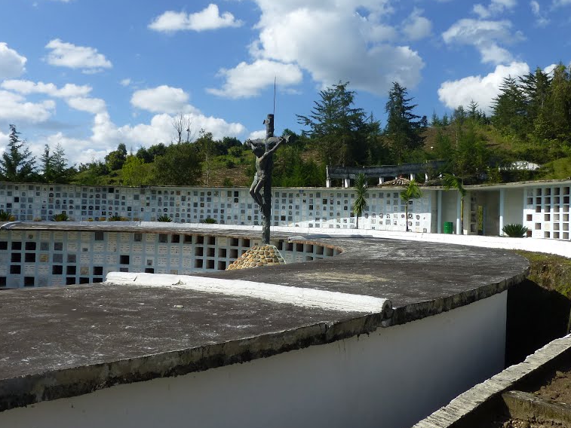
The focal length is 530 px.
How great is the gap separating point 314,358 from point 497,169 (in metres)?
26.6

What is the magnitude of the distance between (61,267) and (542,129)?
32427 mm

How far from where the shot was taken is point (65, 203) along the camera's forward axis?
906 inches

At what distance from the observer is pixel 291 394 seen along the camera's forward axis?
326 cm

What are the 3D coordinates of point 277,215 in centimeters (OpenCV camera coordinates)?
(-38, 5, 2333)

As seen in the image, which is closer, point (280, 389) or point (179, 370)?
point (179, 370)

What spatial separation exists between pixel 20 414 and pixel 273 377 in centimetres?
139

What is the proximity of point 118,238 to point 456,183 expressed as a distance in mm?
12038

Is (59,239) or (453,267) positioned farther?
(59,239)

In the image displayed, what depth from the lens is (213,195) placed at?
77.8ft

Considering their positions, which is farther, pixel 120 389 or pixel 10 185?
pixel 10 185

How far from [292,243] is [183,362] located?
10014mm

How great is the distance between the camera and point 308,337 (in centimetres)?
324

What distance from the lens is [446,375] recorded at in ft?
15.6

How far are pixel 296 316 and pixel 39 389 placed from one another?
1.82 meters

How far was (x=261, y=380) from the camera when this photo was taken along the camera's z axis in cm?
307

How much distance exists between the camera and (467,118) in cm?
5480

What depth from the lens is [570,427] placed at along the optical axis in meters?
2.61

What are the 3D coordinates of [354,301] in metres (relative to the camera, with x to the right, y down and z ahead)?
(0.50, 0.64, 3.93)

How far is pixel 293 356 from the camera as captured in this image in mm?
3241

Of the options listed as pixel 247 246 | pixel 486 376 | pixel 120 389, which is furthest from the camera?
pixel 247 246

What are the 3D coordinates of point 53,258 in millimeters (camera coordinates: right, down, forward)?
(-6154, 1173, 13936)

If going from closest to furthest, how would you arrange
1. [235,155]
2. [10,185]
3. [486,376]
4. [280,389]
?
[280,389] → [486,376] → [10,185] → [235,155]
